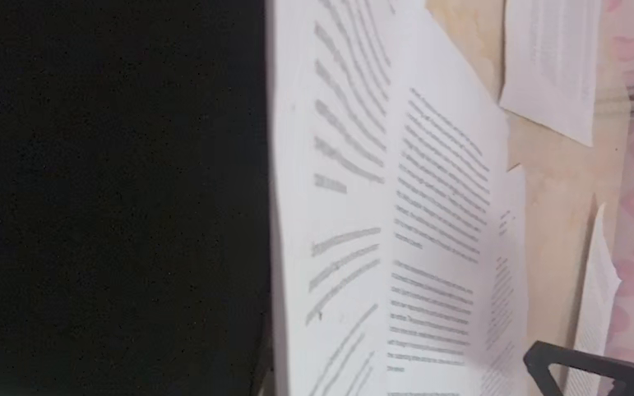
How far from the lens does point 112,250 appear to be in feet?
0.50

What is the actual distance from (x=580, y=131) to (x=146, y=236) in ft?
1.83

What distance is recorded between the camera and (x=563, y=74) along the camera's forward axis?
21.36 inches

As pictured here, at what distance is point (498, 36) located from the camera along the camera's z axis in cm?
40.5

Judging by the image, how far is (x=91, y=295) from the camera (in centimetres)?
14.6

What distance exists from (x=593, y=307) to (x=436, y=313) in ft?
1.52

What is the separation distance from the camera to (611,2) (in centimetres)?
73.0

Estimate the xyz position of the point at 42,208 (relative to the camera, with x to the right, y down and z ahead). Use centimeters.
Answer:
(-7.0, 0.3, 13.7)

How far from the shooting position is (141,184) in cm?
16.1

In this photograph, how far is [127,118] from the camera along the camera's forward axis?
159 millimetres

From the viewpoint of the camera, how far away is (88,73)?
150 mm

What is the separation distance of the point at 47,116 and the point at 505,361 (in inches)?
15.25

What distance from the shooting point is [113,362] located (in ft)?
0.49

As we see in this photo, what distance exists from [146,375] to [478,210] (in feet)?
0.89

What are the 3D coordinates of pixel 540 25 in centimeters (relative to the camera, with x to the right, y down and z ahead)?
(17.8, -12.5, 48.0)

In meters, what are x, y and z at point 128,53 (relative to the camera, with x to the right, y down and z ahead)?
(-0.054, -0.037, 0.160)
